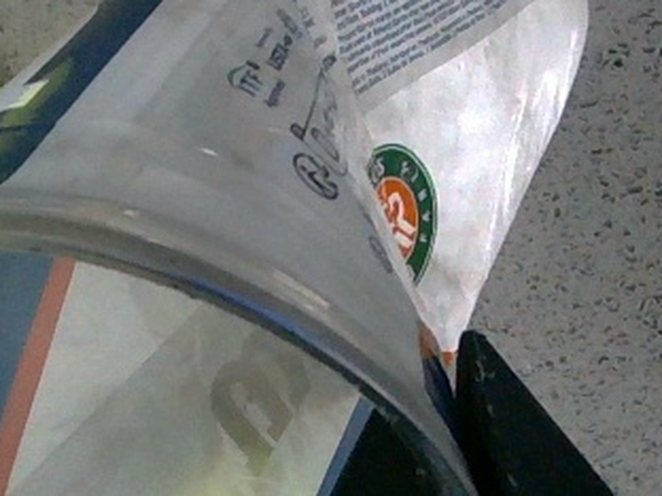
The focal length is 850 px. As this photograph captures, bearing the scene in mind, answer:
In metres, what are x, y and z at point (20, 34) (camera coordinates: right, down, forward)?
(-0.121, -0.084, 0.328)

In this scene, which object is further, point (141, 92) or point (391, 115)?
point (391, 115)

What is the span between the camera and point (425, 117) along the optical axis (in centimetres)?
14.3

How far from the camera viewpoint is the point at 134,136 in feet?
0.242

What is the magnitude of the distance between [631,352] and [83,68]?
0.777ft

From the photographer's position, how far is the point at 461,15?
0.157 metres

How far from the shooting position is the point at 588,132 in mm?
249

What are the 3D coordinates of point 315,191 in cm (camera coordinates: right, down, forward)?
(-0.1, -0.6, 8.2)

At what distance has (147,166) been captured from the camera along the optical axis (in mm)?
71

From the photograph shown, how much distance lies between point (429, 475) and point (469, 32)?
0.347 feet

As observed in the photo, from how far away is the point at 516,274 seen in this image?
283 millimetres

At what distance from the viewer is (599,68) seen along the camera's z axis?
9.43 inches

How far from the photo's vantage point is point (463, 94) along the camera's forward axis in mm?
155

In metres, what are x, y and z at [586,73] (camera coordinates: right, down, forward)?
(0.075, -0.051, 0.242)

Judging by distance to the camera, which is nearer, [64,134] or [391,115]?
[64,134]

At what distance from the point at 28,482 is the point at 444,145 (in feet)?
0.277

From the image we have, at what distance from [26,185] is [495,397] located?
47 millimetres

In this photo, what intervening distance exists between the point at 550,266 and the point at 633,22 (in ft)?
0.275

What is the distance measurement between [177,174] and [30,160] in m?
0.012

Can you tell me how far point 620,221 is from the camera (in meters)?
0.259
